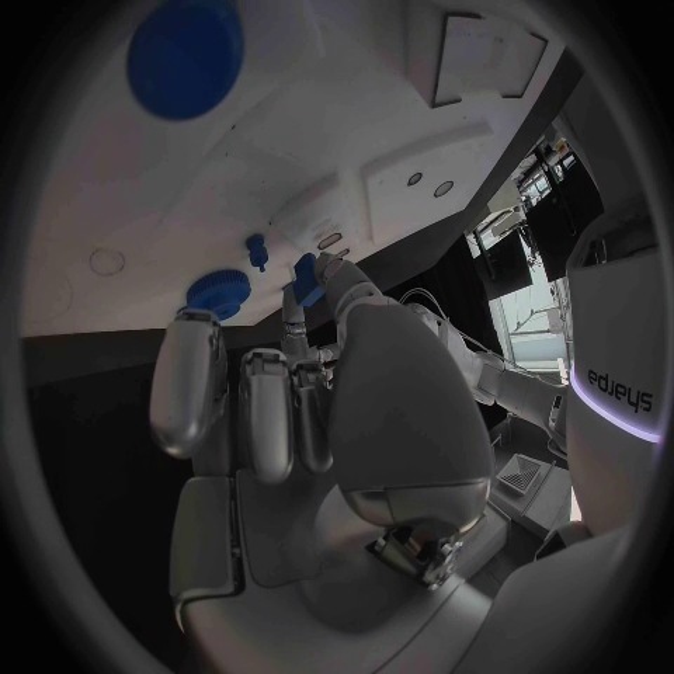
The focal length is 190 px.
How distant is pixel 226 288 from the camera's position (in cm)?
14.3

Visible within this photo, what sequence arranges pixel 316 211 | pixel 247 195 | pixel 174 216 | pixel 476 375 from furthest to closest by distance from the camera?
pixel 476 375 → pixel 316 211 → pixel 247 195 → pixel 174 216

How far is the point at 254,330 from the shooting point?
0.36 meters

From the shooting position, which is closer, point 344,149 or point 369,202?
point 344,149

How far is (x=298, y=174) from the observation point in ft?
0.30

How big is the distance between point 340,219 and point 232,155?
95mm

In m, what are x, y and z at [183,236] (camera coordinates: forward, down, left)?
(0.084, -0.047, 0.088)

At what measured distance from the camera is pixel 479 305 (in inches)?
49.69

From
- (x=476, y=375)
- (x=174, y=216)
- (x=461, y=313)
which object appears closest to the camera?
(x=174, y=216)

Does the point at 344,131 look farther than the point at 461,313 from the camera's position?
No

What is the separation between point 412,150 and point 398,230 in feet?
0.39

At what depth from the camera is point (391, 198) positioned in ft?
0.45

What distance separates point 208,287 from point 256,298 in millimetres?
93

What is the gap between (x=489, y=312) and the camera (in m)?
1.21

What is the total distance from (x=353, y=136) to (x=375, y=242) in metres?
0.14

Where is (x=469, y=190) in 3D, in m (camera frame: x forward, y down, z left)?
(0.165, -0.141, -0.165)

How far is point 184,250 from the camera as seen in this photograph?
94 millimetres

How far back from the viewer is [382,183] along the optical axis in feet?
0.38

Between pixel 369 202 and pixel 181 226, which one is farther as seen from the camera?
pixel 369 202

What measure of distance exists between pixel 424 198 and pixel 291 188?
0.13 m

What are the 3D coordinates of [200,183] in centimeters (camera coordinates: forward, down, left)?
(6.3, -5.7, 6.1)

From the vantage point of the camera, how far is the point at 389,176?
0.365 ft

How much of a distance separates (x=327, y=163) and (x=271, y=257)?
0.291 feet
